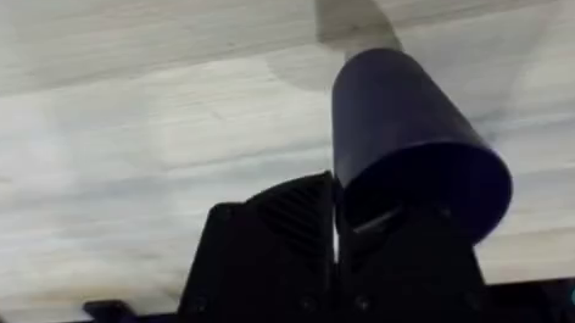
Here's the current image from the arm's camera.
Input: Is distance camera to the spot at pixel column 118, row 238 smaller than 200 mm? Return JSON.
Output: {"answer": false}
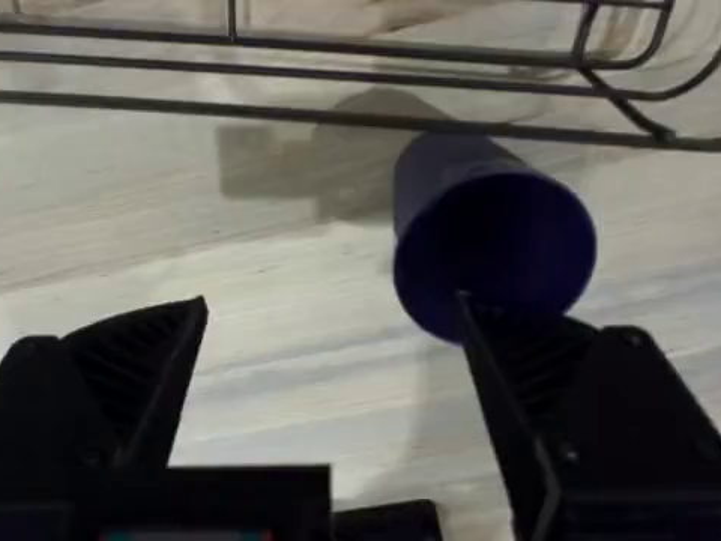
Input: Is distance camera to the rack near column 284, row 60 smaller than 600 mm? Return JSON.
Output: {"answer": true}
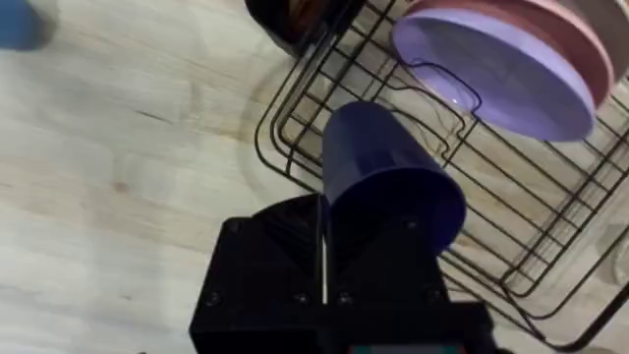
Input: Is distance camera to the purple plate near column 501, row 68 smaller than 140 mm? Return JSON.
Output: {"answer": false}
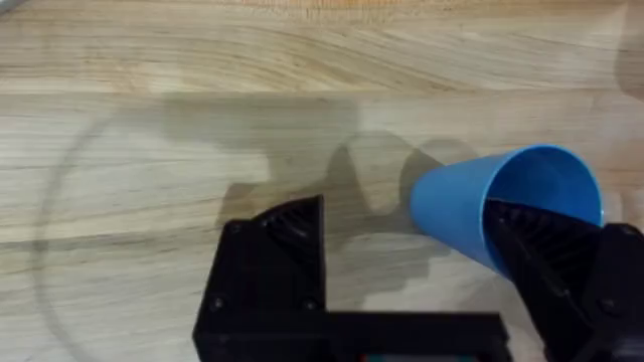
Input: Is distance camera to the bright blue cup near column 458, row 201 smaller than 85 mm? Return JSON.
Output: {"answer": false}
